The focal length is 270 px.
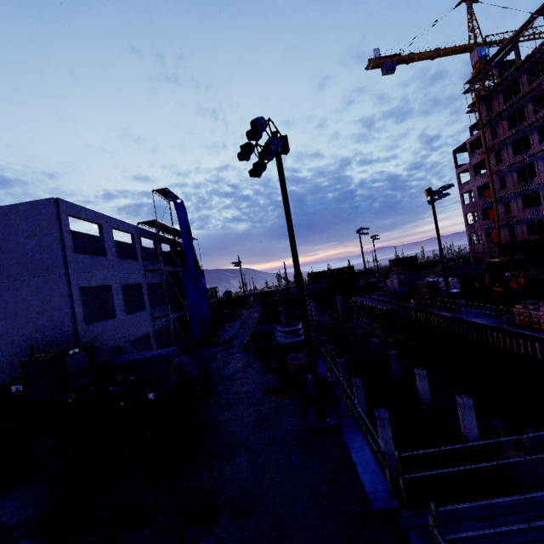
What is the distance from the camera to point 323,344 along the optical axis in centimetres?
3603

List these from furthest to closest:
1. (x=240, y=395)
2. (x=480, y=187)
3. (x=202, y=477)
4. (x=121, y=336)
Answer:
(x=480, y=187), (x=121, y=336), (x=240, y=395), (x=202, y=477)

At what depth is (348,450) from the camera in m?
8.62

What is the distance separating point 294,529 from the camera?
6.25 m

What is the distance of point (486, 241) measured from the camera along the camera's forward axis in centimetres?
4844

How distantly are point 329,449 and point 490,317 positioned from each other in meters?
19.2

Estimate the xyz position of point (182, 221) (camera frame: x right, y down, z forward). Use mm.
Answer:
(-9262, -5224, 28094)

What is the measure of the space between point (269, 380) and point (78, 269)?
40.2 feet

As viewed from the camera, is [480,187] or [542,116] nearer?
[542,116]

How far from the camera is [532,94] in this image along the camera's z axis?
36531 millimetres

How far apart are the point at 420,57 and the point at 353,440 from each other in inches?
3065

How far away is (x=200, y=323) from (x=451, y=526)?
26.3 metres

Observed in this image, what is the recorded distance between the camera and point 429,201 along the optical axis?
2545 cm

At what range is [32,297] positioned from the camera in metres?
14.2

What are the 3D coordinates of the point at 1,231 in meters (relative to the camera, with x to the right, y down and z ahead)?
(-14.18, -2.12, 14.25)

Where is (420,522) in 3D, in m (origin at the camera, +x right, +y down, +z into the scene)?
(3.21, 5.42, 5.89)

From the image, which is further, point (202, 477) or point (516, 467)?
point (516, 467)

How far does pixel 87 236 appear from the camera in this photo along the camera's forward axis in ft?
73.2

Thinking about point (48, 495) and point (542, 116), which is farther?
point (542, 116)

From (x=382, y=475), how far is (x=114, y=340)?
16.2m

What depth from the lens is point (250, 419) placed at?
38.1 ft

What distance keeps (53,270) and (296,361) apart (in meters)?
13.5

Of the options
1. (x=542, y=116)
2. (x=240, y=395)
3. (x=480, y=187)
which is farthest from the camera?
(x=480, y=187)
